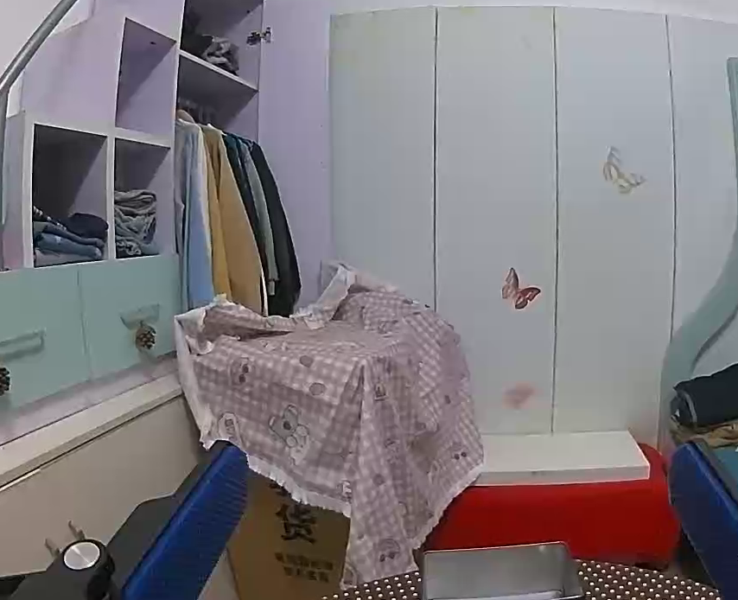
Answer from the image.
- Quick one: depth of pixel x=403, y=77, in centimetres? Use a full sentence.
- The z-distance from the camera to pixel x=403, y=77 is 173.2 centimetres.
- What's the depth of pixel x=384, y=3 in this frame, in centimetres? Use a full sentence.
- The camera sees pixel x=384, y=3 at a depth of 173.5 centimetres.
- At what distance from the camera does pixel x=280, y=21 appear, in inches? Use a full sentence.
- The depth of pixel x=280, y=21 is 68.2 inches.
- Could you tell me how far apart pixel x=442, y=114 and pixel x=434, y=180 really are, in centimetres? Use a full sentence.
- distance from pixel x=442, y=114 to pixel x=434, y=180 is roughly 22.8 centimetres
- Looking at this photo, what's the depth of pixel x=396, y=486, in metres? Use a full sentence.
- The camera sees pixel x=396, y=486 at a depth of 1.147 metres.
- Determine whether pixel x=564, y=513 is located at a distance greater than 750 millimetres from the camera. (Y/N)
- Y.
